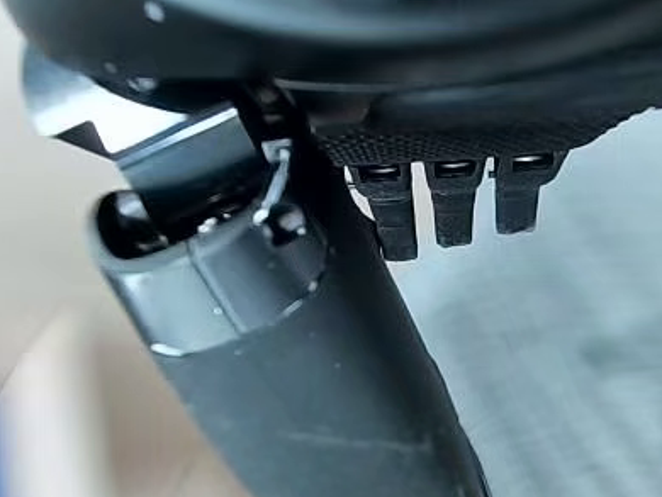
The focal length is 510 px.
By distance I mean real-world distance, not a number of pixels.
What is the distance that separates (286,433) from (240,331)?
1.9cm

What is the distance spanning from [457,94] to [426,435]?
56mm

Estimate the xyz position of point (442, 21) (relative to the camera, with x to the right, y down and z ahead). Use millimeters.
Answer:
(11, -23, 53)

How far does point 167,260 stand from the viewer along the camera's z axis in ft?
0.22

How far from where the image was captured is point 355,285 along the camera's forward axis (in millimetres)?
76

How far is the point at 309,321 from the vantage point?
73mm

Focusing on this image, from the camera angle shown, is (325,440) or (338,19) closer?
(338,19)

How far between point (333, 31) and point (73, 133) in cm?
3.6

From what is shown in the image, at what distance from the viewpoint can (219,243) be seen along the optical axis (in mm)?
67

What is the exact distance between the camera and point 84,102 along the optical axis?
6.7cm

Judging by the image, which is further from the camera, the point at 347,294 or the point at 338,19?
the point at 347,294

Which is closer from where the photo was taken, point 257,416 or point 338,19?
point 338,19

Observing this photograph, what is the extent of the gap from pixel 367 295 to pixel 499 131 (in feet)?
0.10

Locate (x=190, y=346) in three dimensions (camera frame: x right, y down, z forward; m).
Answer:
(-0.019, 0.014, 0.072)

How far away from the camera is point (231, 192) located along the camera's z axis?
68mm

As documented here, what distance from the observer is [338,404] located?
0.08 m

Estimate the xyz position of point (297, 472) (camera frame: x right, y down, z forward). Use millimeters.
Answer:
(-5, 36, 82)

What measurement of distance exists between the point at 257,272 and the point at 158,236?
0.046 feet

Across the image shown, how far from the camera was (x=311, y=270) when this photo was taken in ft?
0.23

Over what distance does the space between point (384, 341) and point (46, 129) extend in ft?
0.17

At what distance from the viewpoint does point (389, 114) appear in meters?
0.07
